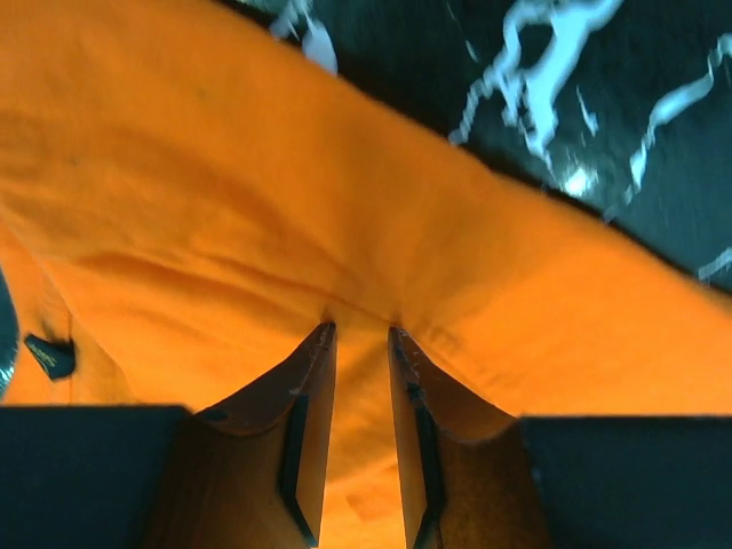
Looking at this photo, would you say the spot at pixel [706, 176] is nearer to the camera than the spot at pixel [310, 491]?
No.

What depth would a depth sensor at the camera report for the spot at pixel [79, 110] (mm)?
113 millimetres.

Is the spot at pixel [40, 337] at a shallower depth than the spot at pixel [654, 18]?
No.

The spot at pixel [308, 323] is less than 300 millimetres from camera, true?
Yes.

What is the direct line distance between the spot at pixel [79, 110] and the spot at pixel [310, 491] (mm)?
110 millimetres.

depth of the spot at pixel [76, 113]
Use mm.
114 millimetres.

Give me the direct distance from the spot at pixel [654, 18] to the spot at pixel [308, 323]. Use mm.
124 millimetres.

